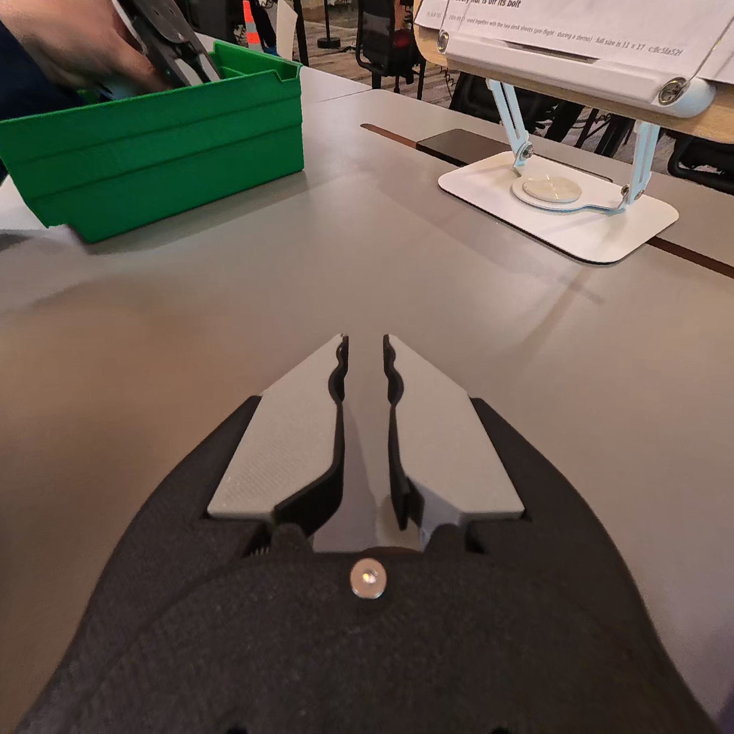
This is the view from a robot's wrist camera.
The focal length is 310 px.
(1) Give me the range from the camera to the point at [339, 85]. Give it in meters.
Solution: approximately 0.674m
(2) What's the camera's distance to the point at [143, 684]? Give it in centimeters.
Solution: approximately 3.9cm
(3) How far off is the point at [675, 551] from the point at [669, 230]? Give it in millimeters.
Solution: approximately 330mm
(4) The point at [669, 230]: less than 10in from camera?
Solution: no
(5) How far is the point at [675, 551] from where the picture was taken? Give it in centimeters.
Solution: approximately 15.0cm
